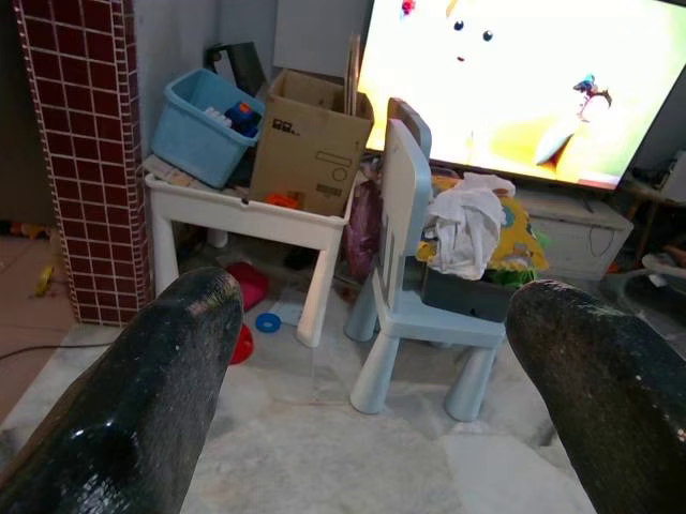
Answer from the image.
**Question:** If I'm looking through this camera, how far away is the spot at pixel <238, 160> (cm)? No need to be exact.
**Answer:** About 109 centimetres.

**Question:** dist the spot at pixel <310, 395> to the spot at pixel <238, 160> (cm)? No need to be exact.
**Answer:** About 62 centimetres.

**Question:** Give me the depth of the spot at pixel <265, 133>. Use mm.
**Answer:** About 1031 millimetres.

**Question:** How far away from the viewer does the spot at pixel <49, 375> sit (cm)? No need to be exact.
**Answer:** About 99 centimetres.

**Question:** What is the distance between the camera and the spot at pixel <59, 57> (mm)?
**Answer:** About 804 millimetres.

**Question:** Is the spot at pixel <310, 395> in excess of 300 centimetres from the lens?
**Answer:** No.

